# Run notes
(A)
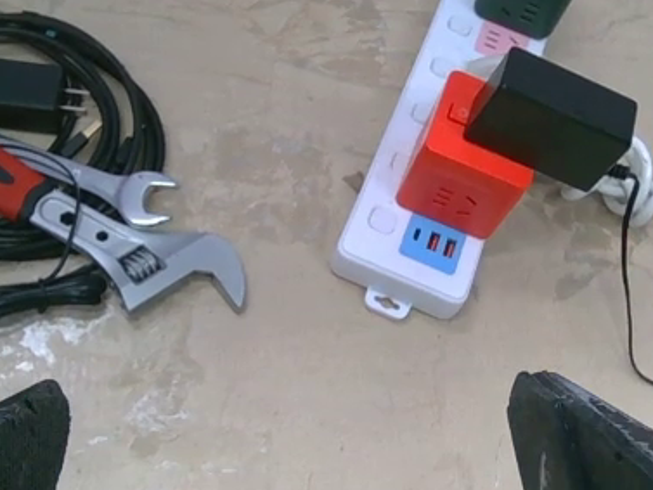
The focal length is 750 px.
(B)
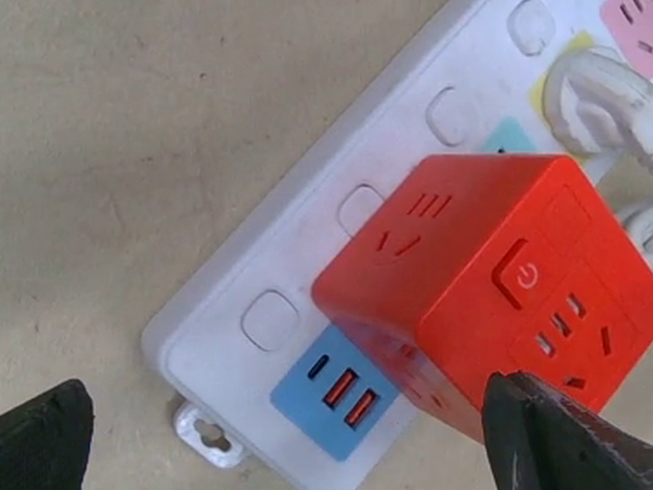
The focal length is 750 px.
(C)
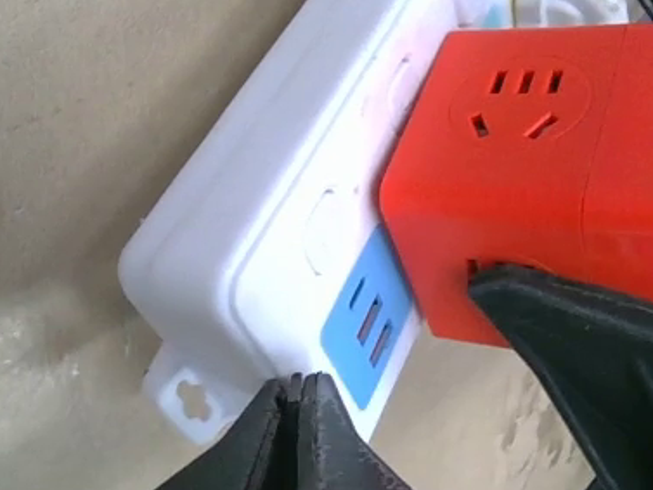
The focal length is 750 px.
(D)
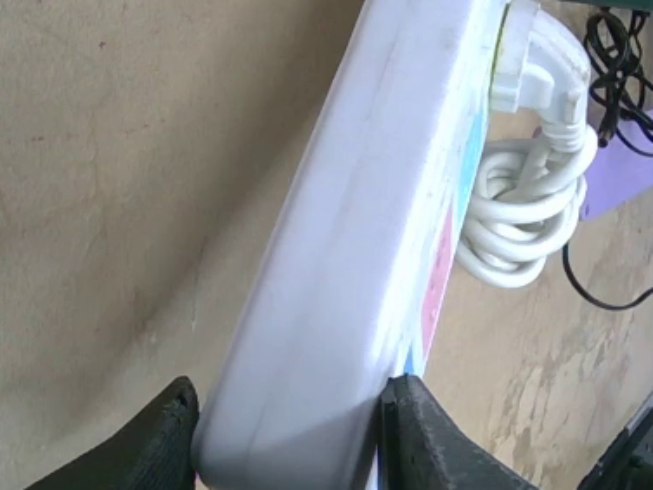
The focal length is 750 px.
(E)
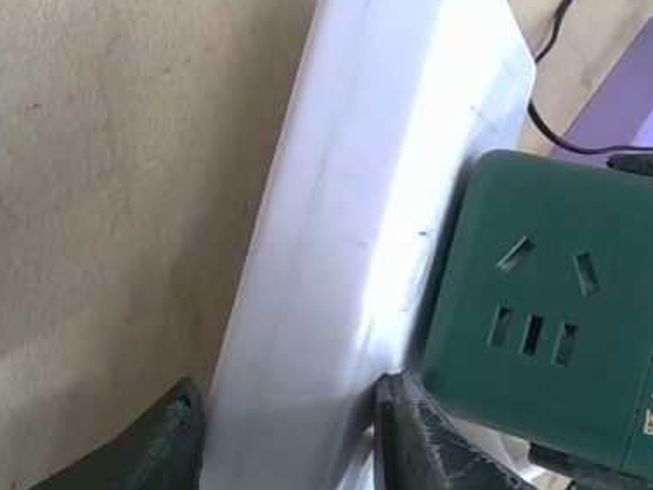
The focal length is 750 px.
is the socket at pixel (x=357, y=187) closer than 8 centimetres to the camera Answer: No.
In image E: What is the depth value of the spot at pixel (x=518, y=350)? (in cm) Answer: 14.3 centimetres.
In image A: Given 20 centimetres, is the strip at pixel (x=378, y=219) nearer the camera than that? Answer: No.
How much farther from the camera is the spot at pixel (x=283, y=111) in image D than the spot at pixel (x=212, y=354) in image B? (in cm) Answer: 4.6 centimetres.
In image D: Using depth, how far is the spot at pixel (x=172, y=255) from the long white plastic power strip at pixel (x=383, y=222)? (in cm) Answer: 9.3 centimetres.
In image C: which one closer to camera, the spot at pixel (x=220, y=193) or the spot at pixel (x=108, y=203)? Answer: The spot at pixel (x=220, y=193).
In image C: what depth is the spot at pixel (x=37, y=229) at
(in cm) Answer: 17.2 centimetres.
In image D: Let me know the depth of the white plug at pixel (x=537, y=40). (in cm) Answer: 21.8 centimetres.
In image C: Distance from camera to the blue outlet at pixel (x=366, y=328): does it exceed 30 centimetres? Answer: No.
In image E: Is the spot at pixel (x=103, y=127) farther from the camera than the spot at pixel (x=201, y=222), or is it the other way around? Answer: The spot at pixel (x=201, y=222).
